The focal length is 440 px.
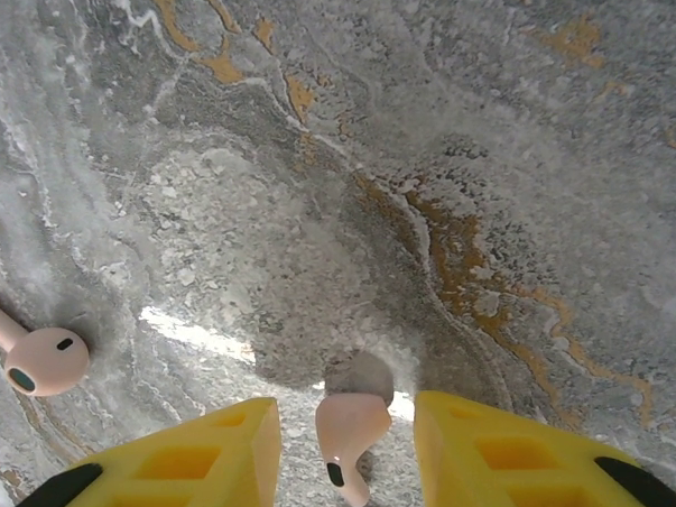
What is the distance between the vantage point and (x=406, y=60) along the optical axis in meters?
0.08

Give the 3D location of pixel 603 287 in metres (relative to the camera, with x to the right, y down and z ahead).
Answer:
(0.052, 0.007, 0.084)

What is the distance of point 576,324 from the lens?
87mm

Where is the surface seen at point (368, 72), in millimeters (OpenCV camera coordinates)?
(5, -33, 79)

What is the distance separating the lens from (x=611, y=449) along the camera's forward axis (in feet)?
0.21

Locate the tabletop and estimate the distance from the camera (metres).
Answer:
(462, 148), 0.080 metres

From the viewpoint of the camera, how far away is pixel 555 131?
77mm

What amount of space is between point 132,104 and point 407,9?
5.6 cm

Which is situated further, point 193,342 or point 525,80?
point 193,342

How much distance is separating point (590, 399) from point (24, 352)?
0.12 m

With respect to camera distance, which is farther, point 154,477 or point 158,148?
point 158,148

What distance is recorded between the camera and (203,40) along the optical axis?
81 millimetres

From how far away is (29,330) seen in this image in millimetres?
110

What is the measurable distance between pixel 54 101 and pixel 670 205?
0.398 ft

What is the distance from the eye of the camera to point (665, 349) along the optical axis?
86mm

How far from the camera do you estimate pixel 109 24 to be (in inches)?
3.27
